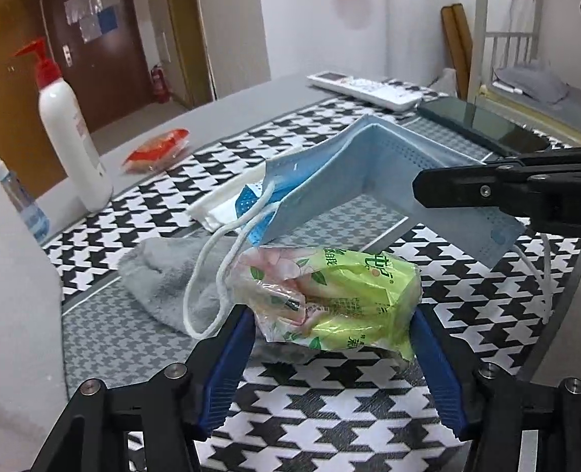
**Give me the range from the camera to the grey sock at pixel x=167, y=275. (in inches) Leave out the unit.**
7.2

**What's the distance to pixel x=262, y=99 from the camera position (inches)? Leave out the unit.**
17.5

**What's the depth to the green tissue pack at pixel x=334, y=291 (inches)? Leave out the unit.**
4.2

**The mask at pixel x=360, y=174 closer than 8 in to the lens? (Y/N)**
Y

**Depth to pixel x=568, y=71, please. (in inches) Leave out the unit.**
45.2

